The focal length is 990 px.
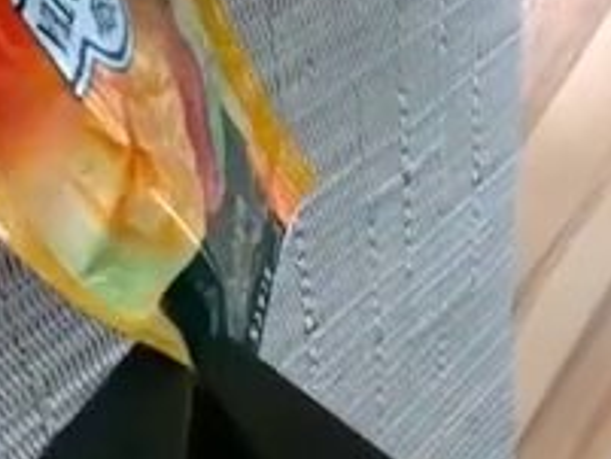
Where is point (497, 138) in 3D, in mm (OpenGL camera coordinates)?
(38, 19, -214)

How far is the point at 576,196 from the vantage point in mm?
259

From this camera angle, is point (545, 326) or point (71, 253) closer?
point (71, 253)

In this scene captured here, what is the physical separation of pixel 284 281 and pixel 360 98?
0.033 m

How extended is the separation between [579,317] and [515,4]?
0.114 m

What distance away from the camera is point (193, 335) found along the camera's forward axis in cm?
10.6

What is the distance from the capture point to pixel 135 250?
4.19 inches

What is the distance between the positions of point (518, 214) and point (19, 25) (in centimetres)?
15.6

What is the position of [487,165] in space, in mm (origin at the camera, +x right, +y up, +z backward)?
(36, 13, -215)

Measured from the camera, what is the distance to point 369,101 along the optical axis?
171 millimetres

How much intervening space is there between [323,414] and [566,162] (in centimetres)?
17.4

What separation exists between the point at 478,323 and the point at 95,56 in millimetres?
148

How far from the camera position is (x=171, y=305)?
0.349ft

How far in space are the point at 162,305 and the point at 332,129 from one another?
0.222 ft

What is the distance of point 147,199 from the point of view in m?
0.109

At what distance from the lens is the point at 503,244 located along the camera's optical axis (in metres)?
0.233

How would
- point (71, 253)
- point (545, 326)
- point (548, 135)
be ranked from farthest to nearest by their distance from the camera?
point (545, 326) → point (548, 135) → point (71, 253)

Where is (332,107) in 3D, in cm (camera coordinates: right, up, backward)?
(0.4, 2.0, -16.4)

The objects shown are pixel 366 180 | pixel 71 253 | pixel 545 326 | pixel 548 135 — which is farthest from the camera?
pixel 545 326

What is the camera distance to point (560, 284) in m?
0.270

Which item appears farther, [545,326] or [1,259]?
[545,326]

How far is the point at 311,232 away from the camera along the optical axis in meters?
0.170
